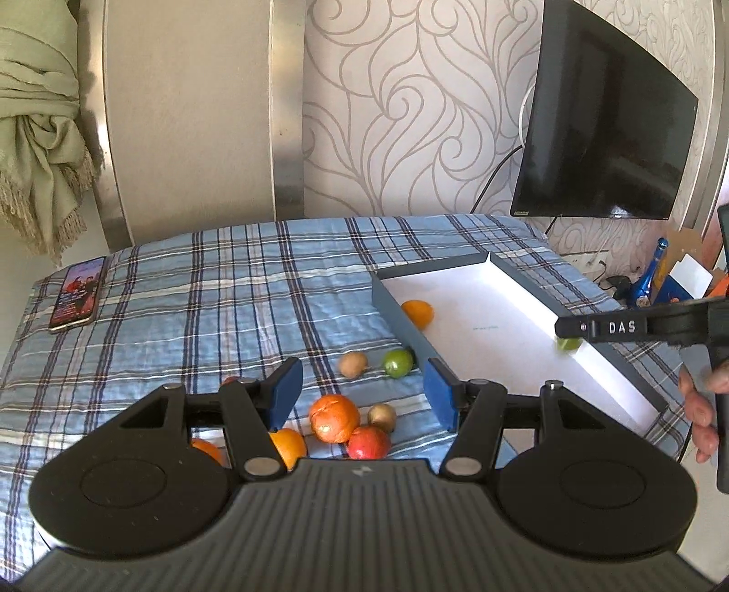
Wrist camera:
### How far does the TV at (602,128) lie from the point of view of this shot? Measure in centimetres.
around 62.1 cm

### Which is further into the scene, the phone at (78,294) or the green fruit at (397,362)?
the phone

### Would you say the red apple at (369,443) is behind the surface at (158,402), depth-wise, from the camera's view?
yes

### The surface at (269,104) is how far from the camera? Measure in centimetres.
around 47.9 cm

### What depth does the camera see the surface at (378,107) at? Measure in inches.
around 22.7 in

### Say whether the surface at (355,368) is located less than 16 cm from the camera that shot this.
no

